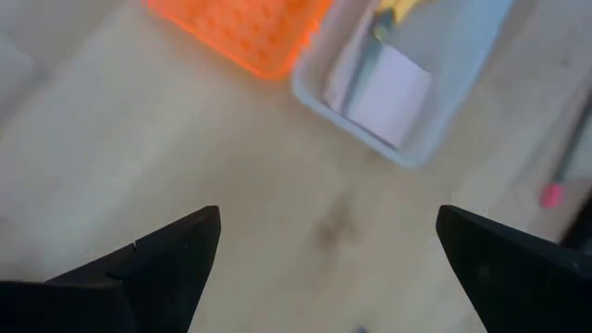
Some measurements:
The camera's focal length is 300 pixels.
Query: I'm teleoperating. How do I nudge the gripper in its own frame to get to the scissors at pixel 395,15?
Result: 0.077 metres to the right, 0.095 metres up and 0.204 metres forward.
